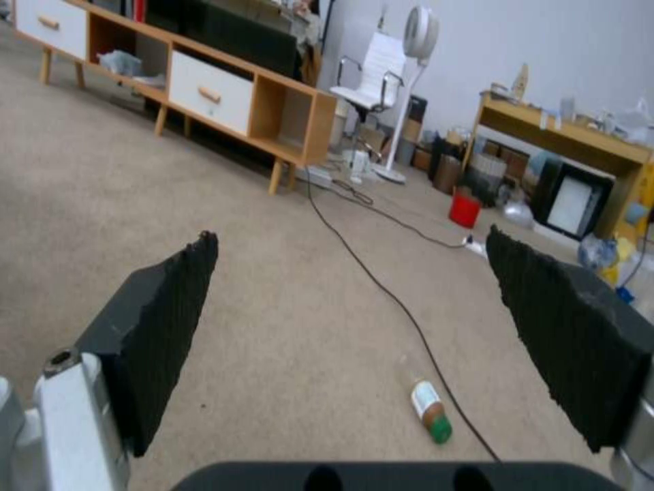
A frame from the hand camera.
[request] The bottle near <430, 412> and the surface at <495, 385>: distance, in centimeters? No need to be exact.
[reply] 33 cm.
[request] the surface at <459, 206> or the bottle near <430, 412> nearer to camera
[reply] The bottle near <430, 412>.
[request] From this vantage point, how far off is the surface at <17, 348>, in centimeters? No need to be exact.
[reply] 51 cm.
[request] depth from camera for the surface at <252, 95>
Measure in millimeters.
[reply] 1415 mm.
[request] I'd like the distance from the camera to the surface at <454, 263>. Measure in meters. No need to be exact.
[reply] 1.50 m.
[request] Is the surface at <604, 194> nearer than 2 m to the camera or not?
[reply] No.
